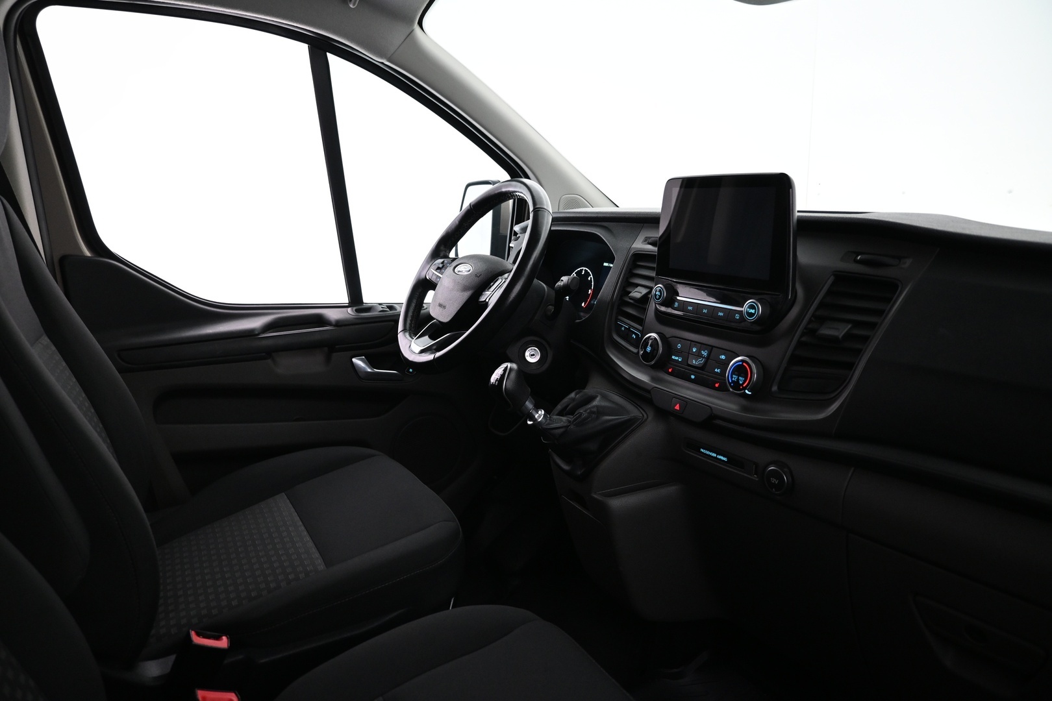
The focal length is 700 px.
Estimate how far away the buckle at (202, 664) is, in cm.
82.5
